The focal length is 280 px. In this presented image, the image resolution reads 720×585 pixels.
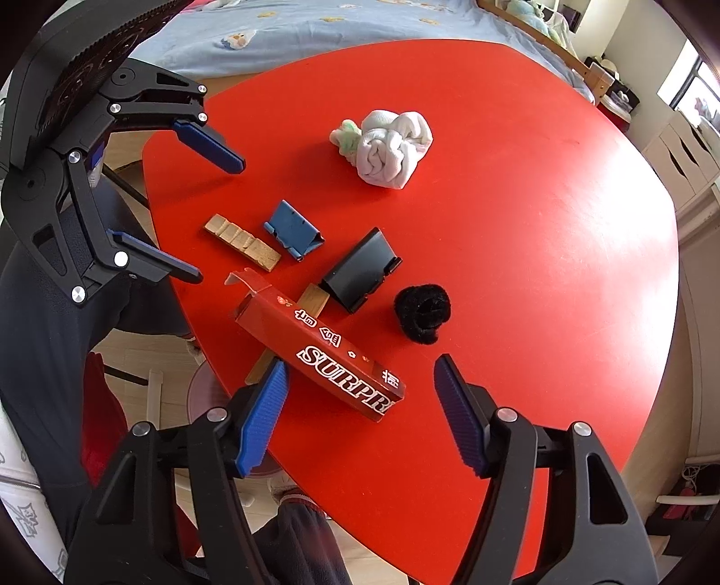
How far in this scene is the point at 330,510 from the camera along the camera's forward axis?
0.106 metres

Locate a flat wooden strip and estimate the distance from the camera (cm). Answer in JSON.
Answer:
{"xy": [314, 299], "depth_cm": 13.3}

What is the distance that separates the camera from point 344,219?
0.533 ft

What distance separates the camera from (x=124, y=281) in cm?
21.3

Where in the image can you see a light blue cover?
(314, 32)

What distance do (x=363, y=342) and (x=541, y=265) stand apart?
0.436 ft

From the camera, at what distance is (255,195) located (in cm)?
16.6

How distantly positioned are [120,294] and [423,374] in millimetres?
298

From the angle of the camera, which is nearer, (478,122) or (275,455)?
(275,455)

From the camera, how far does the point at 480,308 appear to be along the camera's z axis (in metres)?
0.148

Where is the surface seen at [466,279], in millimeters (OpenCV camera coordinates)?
(62, -7, 154)

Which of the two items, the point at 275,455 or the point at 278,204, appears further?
the point at 278,204

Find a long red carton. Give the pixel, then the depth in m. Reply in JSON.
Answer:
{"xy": [324, 355], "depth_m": 0.114}

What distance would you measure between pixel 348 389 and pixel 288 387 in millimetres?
28

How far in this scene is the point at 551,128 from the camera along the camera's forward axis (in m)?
0.233

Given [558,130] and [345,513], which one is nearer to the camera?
[345,513]

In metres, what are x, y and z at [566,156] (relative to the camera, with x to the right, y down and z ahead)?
(0.228, -0.149, 0.215)

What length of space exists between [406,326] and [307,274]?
61 millimetres

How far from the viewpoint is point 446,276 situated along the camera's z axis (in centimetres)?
15.4

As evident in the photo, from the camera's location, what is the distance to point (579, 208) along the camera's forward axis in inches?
7.39
